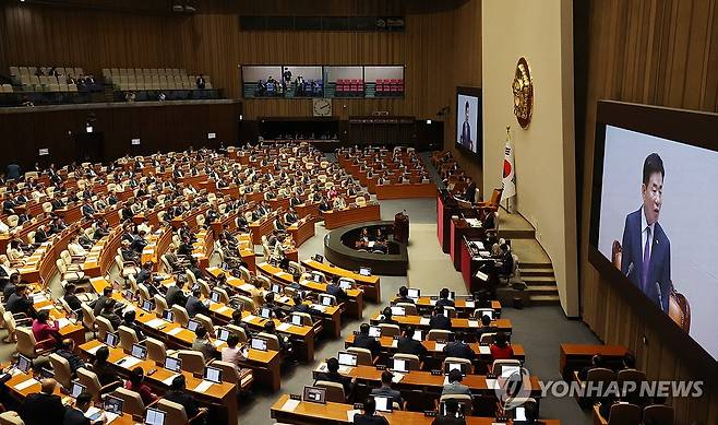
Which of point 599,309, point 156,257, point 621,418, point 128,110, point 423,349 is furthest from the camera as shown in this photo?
point 128,110

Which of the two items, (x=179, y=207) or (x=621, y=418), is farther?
(x=179, y=207)

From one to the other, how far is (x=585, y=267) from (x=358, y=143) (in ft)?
88.6

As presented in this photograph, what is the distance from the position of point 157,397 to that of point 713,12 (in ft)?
28.4

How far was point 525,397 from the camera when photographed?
26.2ft

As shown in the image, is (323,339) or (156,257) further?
(156,257)

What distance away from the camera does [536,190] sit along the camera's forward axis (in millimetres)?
14914

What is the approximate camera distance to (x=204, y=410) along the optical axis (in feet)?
25.5

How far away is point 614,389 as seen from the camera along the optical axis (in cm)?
850

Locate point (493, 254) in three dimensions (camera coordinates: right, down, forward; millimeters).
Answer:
(3146, 968, 13930)

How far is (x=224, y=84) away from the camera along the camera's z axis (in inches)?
1471

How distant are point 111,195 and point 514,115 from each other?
46.4 feet

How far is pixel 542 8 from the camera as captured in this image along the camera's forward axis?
44.5 feet

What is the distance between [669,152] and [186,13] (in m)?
33.8

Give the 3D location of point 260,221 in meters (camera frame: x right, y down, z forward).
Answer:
(-3.22, 0.29, 19.48)

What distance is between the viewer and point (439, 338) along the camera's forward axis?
10.2m

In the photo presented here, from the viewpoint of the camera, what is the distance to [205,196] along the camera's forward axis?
866 inches

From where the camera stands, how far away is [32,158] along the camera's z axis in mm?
25734

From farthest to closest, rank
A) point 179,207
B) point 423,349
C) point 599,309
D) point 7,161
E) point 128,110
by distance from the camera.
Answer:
point 128,110
point 7,161
point 179,207
point 599,309
point 423,349

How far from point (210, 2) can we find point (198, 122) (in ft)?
26.5

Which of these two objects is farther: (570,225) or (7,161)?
(7,161)

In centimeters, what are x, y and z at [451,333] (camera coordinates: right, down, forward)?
(157, 206, 1016)

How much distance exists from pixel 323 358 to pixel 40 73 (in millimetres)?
25185
